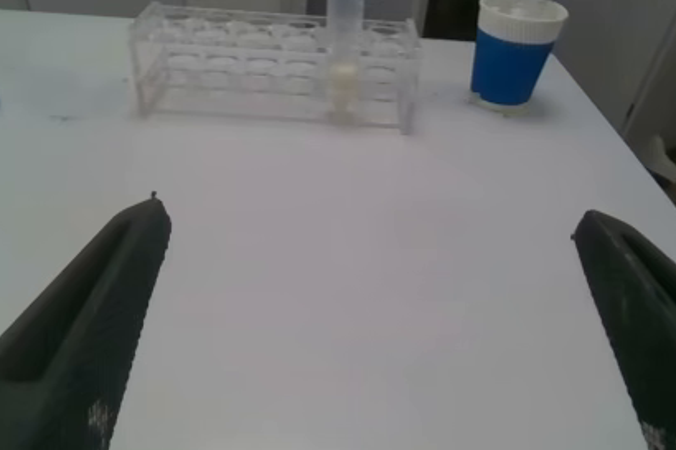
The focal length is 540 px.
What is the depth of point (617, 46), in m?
1.47
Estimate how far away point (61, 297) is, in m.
0.09
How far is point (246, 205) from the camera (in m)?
0.38
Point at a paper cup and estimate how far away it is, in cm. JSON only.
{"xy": [520, 18], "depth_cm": 45.2}
